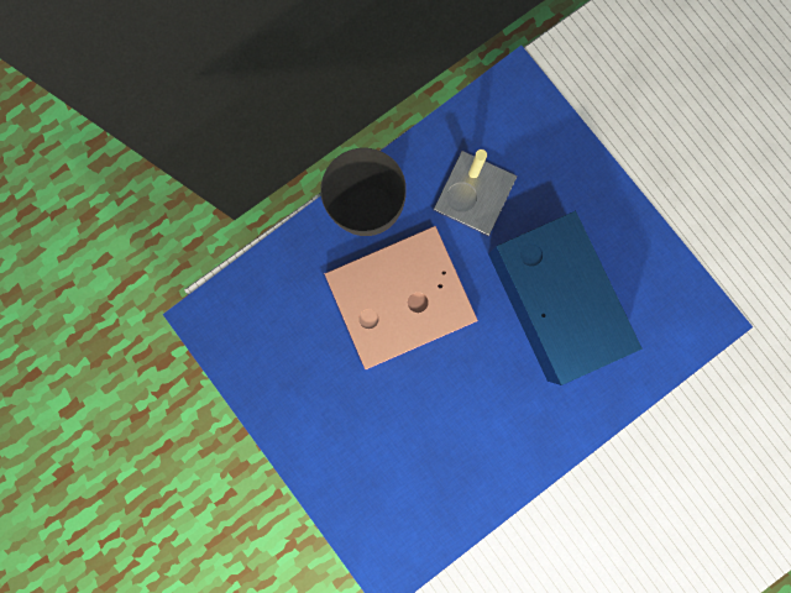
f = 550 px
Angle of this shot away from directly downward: 5°
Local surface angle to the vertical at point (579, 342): 90°
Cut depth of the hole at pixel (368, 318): 4 mm
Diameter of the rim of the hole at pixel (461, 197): 37 mm
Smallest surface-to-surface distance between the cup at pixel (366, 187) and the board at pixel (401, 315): 20 mm
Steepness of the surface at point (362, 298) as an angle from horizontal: 0°
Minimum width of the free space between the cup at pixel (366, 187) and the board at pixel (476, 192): 45 mm
